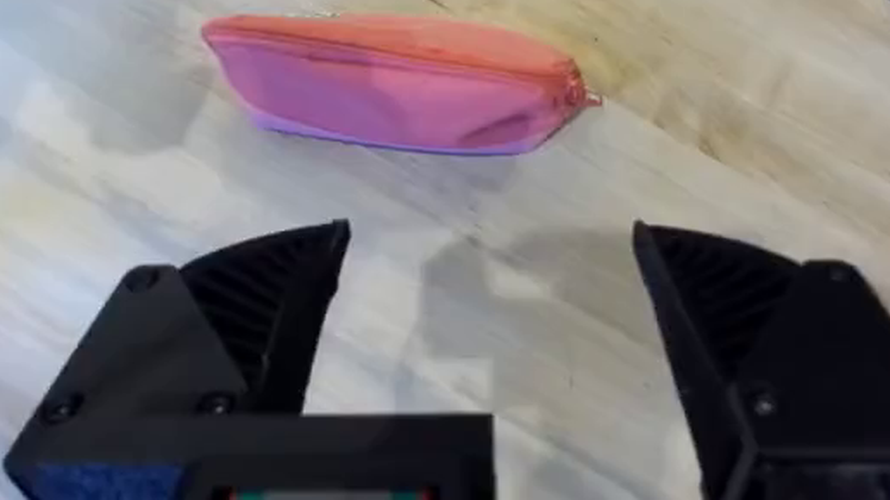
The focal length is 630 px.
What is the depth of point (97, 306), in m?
0.436
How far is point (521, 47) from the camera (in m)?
0.380
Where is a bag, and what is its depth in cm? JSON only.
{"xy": [392, 83], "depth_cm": 35.8}
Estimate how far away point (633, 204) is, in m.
0.436
